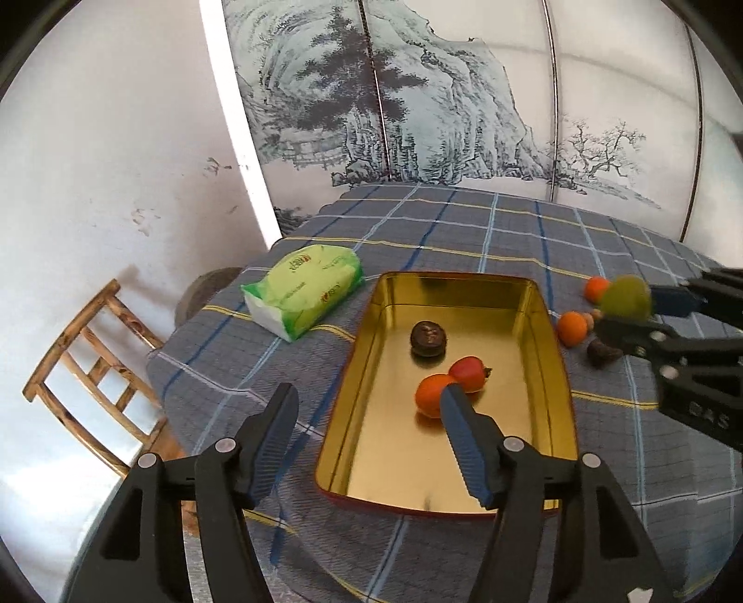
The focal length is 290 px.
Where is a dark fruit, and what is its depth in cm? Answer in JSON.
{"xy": [426, 336], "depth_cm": 27.1}
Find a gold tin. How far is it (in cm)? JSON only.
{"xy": [385, 455], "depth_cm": 20.8}
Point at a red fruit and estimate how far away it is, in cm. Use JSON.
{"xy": [470, 373], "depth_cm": 22.6}
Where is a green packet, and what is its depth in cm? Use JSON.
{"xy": [316, 277], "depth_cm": 32.5}
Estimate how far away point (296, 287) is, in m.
0.312
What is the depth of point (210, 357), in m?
0.319
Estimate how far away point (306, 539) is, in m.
0.157
